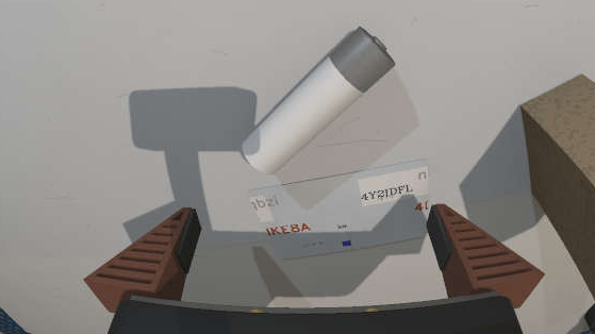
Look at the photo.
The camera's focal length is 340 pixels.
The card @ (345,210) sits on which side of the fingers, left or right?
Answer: right
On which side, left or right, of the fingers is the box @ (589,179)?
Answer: right
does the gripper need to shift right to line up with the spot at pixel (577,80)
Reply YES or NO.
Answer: YES
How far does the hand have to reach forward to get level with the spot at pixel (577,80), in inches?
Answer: 0.7 inches
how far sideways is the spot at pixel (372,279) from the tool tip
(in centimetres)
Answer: right 3.9 centimetres
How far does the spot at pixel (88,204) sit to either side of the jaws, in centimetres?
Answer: left 13.1 centimetres
